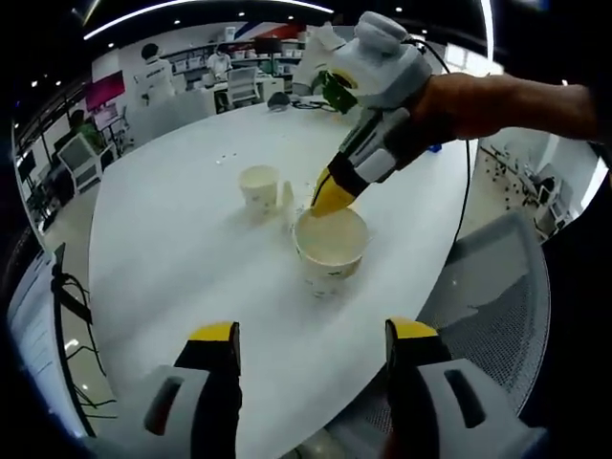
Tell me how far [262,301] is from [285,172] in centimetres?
32.4

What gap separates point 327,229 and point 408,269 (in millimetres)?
189

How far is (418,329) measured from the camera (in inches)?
3.49

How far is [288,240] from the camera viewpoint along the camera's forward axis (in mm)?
338

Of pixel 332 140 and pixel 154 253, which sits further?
pixel 332 140

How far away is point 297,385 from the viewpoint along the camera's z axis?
0.19 metres

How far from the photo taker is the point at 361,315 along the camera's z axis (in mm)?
254

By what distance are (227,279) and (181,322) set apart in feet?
0.33

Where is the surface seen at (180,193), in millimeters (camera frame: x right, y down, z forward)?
(-318, -87, 416)

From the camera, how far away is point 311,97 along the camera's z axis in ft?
3.88

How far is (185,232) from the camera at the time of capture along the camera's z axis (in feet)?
1.10

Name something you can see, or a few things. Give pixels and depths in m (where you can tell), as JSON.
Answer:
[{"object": "grey mesh chair", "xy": [497, 287]}, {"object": "white counter", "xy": [172, 258], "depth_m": 0.295}]

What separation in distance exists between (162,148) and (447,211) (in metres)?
1.02

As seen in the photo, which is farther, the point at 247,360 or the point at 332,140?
the point at 332,140

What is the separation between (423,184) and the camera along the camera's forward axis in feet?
1.62

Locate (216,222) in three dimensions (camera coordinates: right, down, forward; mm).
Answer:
(-179, -13, 358)

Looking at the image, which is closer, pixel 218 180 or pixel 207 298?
pixel 207 298

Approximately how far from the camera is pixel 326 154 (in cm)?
56.0
